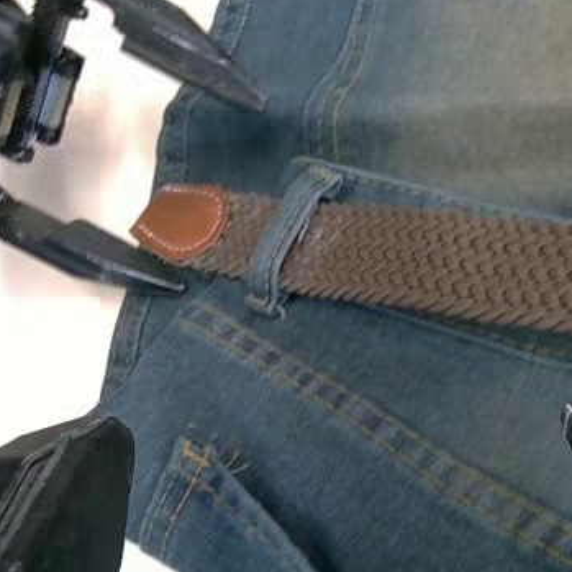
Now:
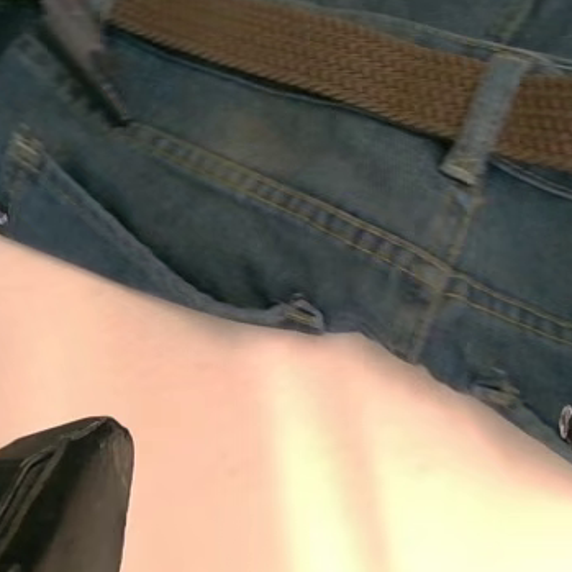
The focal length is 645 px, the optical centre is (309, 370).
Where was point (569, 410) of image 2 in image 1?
on the gripper
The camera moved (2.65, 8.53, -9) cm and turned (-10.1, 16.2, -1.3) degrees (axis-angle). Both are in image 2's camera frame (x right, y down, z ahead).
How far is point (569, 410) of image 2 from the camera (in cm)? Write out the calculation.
In image 1: it moves with the camera, so can't triangulate
Estimated depth ≈ 10.5 cm
